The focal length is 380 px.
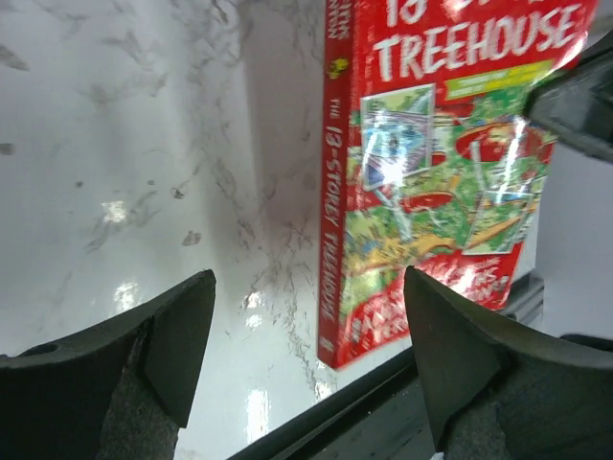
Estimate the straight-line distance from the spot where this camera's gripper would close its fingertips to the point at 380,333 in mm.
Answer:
71

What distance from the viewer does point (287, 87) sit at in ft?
0.773

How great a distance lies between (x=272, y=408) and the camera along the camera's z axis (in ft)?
0.829

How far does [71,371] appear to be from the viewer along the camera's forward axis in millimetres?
60

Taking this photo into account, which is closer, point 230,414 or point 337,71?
point 337,71

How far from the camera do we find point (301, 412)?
0.898ft

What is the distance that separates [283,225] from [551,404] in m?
0.197

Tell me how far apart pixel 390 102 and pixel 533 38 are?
3.17 inches

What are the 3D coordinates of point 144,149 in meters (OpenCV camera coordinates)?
(-0.080, -0.039, 0.177)

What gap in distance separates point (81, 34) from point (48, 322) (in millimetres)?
121

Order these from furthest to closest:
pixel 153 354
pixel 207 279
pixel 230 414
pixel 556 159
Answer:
pixel 556 159 > pixel 230 414 > pixel 207 279 > pixel 153 354

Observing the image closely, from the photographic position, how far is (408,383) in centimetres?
38.8

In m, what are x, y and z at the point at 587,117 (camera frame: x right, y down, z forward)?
(0.143, -0.059, 0.192)

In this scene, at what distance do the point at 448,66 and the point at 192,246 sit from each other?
0.150 meters

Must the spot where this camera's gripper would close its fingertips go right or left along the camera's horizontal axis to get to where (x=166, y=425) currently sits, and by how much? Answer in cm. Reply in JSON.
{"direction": "left", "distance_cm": 3.7}

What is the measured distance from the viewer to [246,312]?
230 mm

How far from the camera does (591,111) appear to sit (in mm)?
191

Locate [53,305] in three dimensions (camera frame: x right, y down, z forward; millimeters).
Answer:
(-109, 31, 157)

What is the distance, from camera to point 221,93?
0.203m

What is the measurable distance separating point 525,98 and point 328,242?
120 millimetres

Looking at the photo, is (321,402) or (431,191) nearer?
(431,191)

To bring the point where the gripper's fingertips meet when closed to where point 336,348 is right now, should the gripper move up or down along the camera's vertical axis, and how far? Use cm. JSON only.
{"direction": "down", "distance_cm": 3.9}

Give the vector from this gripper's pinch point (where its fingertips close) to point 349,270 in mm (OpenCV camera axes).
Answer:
(19, -1, 21)

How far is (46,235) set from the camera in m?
0.153

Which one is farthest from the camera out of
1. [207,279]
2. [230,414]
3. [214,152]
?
[230,414]

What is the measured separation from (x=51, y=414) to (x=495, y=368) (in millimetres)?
79

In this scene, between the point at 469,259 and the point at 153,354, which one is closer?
the point at 153,354
